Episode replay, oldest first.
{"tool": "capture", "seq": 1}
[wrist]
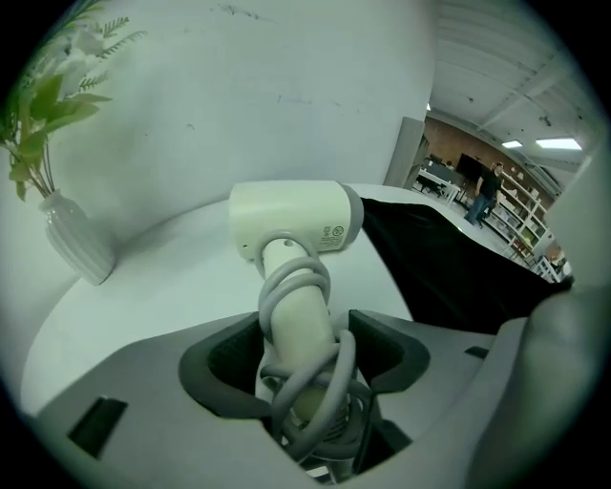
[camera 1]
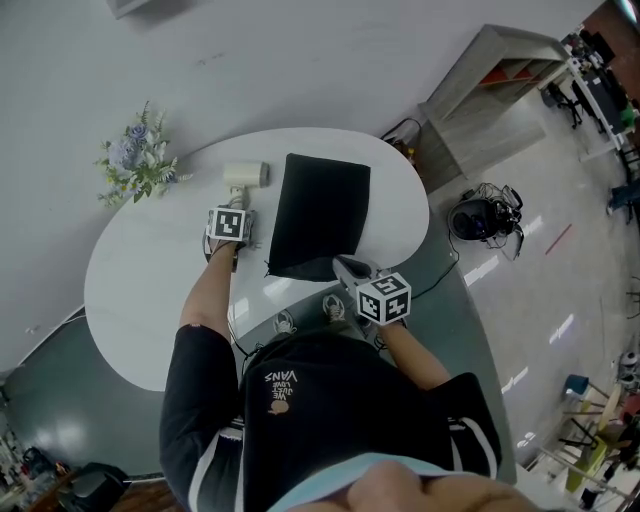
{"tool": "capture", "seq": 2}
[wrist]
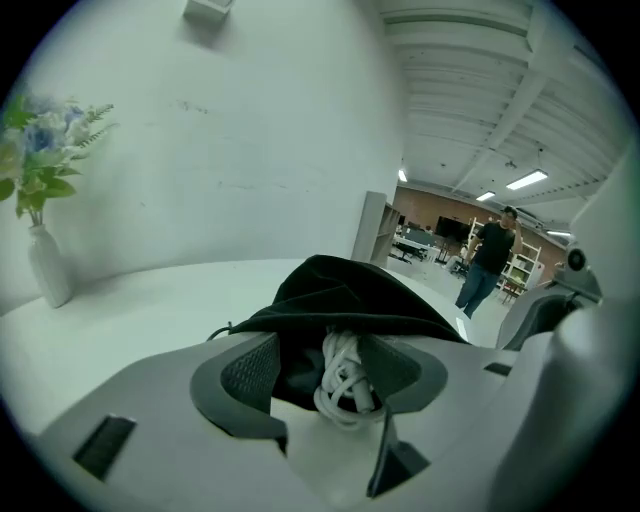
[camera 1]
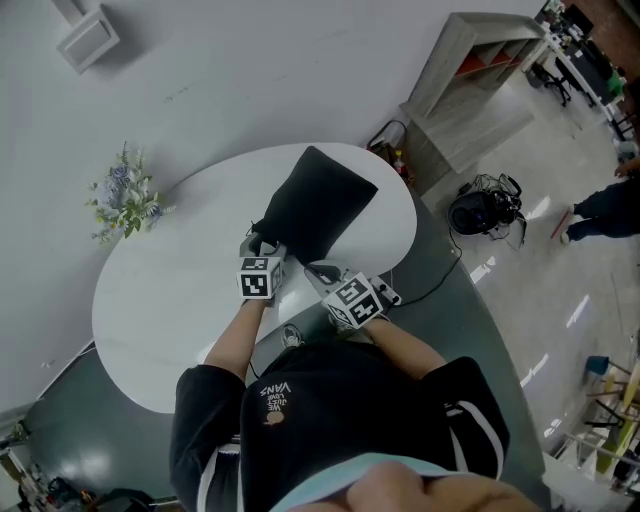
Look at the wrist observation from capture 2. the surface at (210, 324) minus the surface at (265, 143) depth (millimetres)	-160
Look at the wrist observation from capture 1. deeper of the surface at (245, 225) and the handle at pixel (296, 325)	surface at (245, 225)
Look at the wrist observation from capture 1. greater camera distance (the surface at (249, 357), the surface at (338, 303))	surface at (338, 303)
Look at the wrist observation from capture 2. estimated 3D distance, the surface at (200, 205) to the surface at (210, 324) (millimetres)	244
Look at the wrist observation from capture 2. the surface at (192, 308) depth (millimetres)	176
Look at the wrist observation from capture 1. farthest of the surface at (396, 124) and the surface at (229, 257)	surface at (396, 124)
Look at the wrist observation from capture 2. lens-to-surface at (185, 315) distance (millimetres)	161
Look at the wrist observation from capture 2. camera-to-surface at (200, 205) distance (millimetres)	262
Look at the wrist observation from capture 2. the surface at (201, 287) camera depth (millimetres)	221
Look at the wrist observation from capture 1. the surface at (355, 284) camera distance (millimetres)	145
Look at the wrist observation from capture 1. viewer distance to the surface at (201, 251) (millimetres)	159
